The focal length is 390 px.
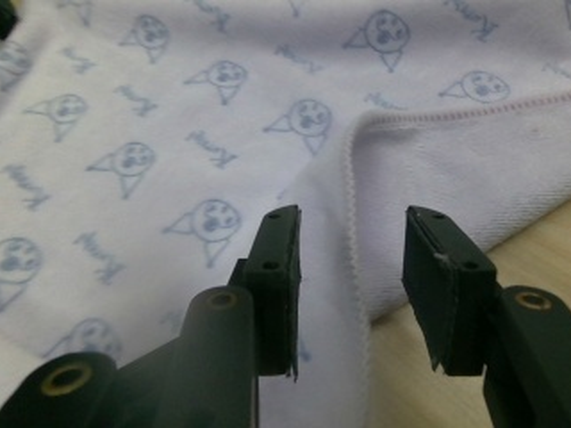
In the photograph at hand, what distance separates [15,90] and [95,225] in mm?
103

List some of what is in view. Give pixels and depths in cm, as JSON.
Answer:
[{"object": "cloth", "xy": [163, 134], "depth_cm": 18.1}]

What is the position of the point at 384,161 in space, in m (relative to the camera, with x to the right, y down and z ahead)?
(0.038, -0.020, 0.147)

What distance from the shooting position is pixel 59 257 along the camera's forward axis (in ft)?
0.505

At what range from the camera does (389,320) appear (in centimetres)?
12.2

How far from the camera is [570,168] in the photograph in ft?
0.458

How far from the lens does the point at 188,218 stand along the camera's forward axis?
15.1 cm

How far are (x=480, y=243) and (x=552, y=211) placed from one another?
0.141 ft

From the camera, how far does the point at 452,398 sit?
12.1cm

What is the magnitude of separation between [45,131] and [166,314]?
12.4cm

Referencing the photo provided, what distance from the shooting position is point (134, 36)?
0.214 metres

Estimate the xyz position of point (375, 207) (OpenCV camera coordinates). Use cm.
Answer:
(3.2, -0.2, 13.5)

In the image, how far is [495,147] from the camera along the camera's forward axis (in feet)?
0.483

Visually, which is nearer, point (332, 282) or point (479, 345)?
point (479, 345)

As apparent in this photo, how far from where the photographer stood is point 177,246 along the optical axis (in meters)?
0.143

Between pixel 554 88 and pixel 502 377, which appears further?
pixel 554 88

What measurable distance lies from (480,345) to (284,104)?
135 mm
